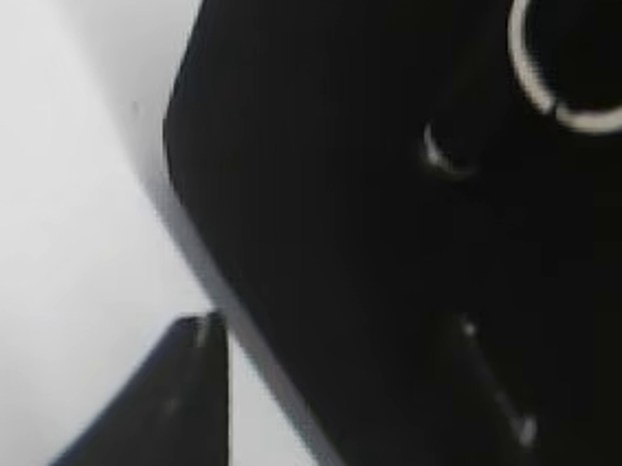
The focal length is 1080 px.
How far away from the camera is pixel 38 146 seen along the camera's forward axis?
0.783 ft

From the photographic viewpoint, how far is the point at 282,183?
7.62 inches

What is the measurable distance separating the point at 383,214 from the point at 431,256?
0.011 m

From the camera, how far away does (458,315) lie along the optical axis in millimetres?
169

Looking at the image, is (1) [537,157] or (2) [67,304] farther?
(2) [67,304]

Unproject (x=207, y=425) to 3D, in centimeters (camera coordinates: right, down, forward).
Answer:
(-0.9, 1.7, 10.2)

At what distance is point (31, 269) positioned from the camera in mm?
218

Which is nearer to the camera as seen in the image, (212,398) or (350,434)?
(212,398)

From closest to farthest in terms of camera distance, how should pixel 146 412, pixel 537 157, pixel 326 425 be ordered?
1. pixel 146 412
2. pixel 537 157
3. pixel 326 425

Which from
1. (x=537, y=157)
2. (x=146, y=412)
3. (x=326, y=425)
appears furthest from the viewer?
(x=326, y=425)

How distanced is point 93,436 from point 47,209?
0.463ft

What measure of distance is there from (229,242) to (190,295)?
0.051ft

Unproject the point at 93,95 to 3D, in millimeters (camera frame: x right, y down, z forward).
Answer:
(-51, -32, 250)

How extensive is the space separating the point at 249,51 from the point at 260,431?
7.1 centimetres

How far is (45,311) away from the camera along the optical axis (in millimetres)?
212

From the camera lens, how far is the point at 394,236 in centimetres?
17.5

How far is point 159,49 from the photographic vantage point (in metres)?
0.262

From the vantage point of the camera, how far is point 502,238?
6.22 inches

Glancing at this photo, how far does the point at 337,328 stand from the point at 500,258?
0.141 feet

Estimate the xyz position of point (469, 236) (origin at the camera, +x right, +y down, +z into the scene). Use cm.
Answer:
(2.4, 0.0, 16.3)

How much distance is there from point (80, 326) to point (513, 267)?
9.2 cm

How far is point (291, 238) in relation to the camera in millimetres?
196
